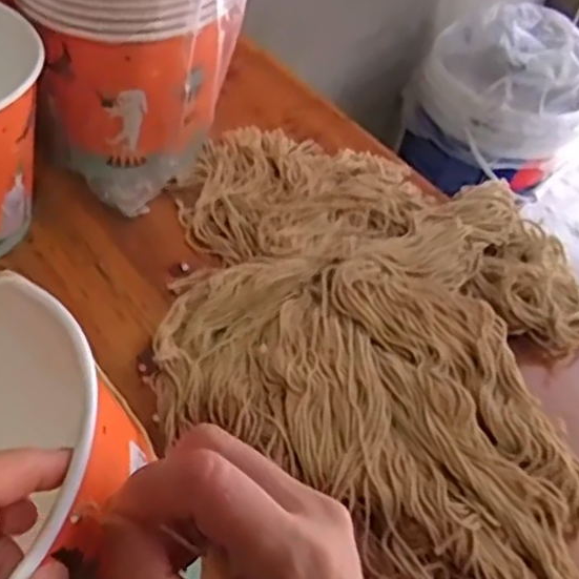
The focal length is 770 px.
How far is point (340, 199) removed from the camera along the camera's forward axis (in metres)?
0.566

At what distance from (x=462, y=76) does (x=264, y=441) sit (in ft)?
3.571

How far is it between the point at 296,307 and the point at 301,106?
28.7cm

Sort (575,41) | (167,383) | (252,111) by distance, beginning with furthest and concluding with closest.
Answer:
(575,41), (252,111), (167,383)

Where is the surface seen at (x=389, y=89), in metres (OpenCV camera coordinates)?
(0.186, -0.397, 1.594)

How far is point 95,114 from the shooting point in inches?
21.93

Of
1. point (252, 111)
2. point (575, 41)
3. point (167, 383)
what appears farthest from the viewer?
point (575, 41)

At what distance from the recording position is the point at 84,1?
49.1 cm

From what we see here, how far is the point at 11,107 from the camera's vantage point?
454mm

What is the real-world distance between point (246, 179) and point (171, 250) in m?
0.089

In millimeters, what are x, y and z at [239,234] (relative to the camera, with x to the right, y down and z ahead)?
(-40, -40, 573)

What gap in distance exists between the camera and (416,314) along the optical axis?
0.471 m

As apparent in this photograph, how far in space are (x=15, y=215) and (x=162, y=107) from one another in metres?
0.132

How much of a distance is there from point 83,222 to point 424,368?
276 mm

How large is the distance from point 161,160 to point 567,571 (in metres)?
0.385

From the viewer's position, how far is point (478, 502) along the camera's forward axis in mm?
414

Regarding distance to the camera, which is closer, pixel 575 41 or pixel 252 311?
pixel 252 311

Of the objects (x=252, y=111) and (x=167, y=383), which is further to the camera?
(x=252, y=111)

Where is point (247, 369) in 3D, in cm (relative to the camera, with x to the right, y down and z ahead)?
(-2.8, 4.8, 46.2)

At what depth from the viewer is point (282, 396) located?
44.5cm

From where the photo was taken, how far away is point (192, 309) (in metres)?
0.493

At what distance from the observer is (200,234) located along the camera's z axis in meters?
0.578
